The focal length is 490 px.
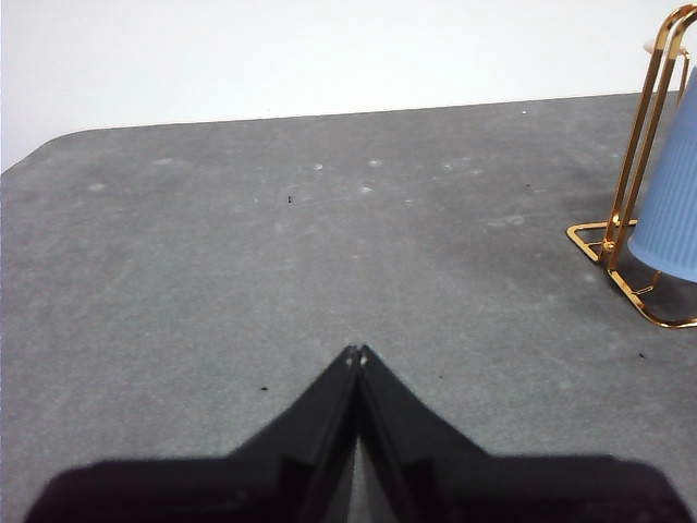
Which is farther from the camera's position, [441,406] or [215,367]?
[215,367]

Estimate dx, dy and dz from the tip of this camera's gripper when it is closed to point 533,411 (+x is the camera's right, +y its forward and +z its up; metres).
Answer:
(0.093, 0.130, -0.052)

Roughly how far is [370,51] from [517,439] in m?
0.57

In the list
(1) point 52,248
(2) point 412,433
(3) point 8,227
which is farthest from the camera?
(3) point 8,227

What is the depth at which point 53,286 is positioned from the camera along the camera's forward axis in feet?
1.26

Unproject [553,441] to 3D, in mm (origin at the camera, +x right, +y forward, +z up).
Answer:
(98, 247, -89)

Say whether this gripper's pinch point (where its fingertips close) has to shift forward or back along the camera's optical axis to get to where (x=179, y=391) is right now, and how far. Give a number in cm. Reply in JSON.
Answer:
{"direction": "forward", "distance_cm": 15.5}

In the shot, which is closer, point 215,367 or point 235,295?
point 215,367

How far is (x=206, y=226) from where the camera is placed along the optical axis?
0.45 metres

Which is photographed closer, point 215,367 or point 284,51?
point 215,367

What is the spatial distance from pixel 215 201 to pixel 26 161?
30.6 cm

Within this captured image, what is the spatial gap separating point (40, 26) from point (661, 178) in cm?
73.3

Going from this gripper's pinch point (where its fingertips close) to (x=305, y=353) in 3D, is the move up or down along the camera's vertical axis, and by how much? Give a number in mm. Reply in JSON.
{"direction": "down", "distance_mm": 30}

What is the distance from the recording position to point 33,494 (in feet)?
0.78

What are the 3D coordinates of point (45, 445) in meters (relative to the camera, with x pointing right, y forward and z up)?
(-0.164, 0.261, -0.096)

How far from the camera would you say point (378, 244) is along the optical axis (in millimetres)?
411

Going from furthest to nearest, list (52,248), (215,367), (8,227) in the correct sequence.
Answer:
(8,227) → (52,248) → (215,367)

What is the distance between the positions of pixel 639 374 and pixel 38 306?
1.319 ft

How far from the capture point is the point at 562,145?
0.57 meters

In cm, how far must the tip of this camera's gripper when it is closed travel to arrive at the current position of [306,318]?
20.7

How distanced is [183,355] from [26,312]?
139mm

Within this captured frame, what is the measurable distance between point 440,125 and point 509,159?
0.455ft

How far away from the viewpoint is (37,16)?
25.05 inches

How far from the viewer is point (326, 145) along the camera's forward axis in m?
0.62

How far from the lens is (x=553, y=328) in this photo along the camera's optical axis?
31.5 centimetres

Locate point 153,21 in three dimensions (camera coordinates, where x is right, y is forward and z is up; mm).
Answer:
(-265, 647, 314)

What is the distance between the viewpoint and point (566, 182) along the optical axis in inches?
19.28
